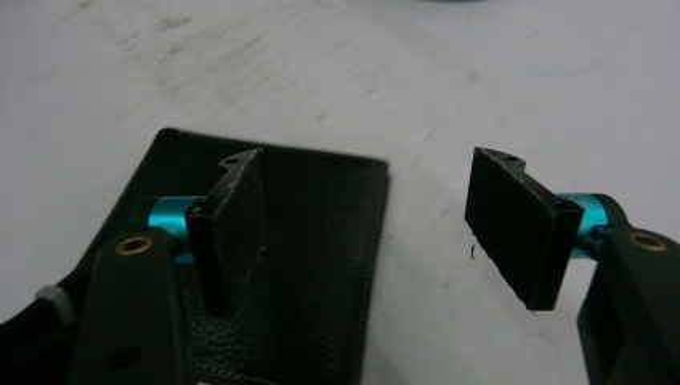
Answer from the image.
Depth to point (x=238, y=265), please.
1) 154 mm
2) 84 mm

2) 84 mm

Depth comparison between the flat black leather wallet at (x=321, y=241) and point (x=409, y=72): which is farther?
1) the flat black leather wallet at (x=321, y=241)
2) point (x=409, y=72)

2) point (x=409, y=72)

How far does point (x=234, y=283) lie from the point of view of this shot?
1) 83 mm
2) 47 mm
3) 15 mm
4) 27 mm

1) 83 mm

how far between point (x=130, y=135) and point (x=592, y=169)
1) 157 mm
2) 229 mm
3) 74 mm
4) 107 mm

2) 229 mm

